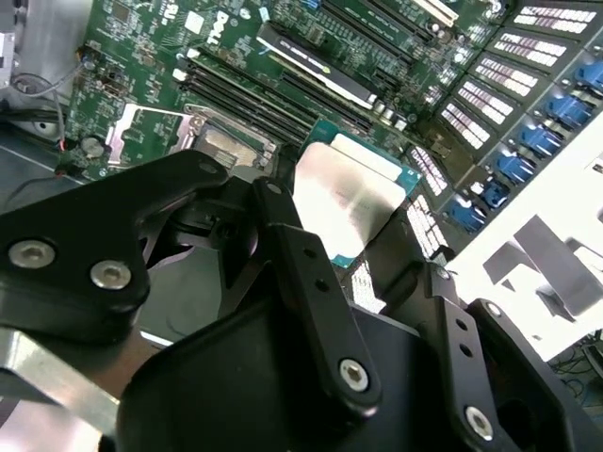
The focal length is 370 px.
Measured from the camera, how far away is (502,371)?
0.103 meters

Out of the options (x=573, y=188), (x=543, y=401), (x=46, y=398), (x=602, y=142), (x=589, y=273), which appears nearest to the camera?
(x=46, y=398)

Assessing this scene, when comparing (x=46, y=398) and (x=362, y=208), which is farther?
(x=362, y=208)

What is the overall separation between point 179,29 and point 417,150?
8.67 inches

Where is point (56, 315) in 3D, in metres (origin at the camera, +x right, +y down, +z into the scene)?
(-0.040, 0.015, 0.061)

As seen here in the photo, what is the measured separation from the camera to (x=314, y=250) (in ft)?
0.307

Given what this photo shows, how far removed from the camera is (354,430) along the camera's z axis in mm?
63

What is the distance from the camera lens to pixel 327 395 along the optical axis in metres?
0.060

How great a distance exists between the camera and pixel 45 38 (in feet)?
1.016

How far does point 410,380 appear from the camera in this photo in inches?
3.13

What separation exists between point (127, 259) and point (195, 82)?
0.275 metres

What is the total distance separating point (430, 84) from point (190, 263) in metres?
0.266

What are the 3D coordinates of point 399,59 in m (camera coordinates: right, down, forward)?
(0.079, -0.131, 0.297)

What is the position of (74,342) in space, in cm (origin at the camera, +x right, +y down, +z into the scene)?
(-3.9, 2.1, 6.4)

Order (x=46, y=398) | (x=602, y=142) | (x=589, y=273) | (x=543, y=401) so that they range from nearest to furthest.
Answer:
1. (x=46, y=398)
2. (x=543, y=401)
3. (x=602, y=142)
4. (x=589, y=273)

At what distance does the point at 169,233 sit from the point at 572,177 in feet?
0.666

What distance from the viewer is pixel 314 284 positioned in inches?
3.22

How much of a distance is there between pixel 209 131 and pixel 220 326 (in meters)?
0.291

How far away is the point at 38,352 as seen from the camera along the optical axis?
0.201 feet

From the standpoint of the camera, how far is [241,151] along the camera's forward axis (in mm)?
345

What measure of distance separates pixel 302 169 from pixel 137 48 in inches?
9.46

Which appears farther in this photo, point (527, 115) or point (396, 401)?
point (527, 115)
